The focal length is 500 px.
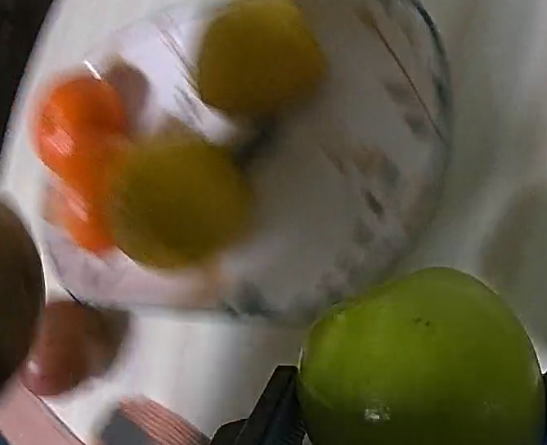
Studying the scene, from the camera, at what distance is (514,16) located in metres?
0.176

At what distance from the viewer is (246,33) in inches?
7.25

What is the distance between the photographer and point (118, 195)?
19.3 cm

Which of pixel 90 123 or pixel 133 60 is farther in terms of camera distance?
pixel 133 60

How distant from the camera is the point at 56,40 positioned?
1.336ft

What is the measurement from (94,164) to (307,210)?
0.341 ft

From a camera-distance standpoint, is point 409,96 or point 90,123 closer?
point 409,96

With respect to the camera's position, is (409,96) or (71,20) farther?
(71,20)

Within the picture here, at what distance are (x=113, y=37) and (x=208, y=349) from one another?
0.236m

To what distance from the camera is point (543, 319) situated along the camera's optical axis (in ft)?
0.516

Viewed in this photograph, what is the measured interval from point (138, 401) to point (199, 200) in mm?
156

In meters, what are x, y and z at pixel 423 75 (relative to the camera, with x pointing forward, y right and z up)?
(0.175, 0.053, 0.055)

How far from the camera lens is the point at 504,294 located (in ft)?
0.547

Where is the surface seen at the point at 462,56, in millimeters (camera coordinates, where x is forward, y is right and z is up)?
(187, 73, 69)

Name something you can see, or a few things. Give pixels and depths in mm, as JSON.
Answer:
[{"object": "round green apple", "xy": [421, 397], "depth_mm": 83}]

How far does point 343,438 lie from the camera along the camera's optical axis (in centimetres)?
9.1

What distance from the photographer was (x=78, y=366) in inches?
10.37

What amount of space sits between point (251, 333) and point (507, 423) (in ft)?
0.533
